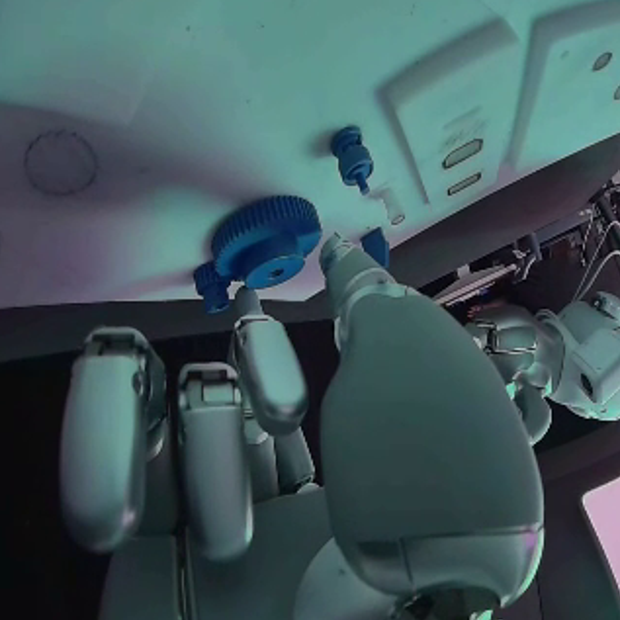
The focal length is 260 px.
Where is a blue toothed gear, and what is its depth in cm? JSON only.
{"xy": [266, 241], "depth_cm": 12.1}
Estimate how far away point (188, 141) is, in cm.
6.9
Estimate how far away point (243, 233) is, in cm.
11.2
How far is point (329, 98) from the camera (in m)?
0.075
